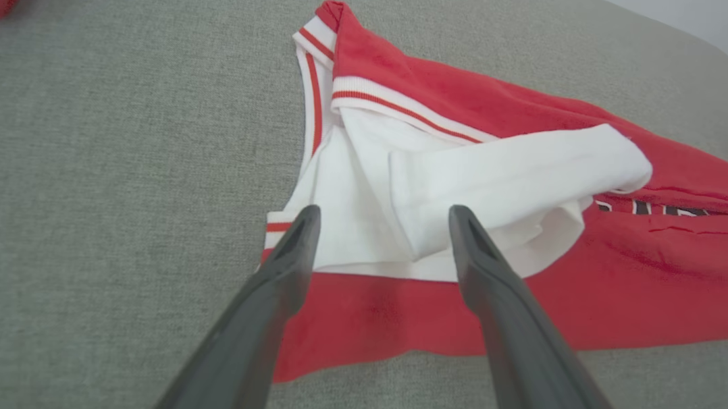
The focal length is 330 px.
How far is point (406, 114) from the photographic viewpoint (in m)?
0.15

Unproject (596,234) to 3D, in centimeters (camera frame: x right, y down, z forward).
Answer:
(12.8, 1.7, 17.5)

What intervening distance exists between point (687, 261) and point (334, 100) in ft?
0.73

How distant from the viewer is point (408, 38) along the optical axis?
202 mm

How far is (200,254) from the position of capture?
5.16 inches

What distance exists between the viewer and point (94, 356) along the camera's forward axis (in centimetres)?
11.5

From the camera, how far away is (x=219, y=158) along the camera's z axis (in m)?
0.14

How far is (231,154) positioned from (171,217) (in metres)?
0.04

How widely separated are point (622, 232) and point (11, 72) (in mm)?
309

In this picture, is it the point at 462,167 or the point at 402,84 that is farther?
the point at 402,84

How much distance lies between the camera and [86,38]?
0.15 metres

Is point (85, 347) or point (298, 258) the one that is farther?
point (85, 347)

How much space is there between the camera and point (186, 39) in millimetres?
162

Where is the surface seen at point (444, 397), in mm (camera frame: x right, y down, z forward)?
(33, 79, 136)

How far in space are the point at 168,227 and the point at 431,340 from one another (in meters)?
0.12

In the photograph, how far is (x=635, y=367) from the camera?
0.17 meters

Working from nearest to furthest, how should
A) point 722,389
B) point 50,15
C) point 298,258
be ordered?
point 298,258
point 50,15
point 722,389

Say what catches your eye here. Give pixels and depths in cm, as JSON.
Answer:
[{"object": "red jersey", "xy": [625, 285], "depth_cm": 17.3}]
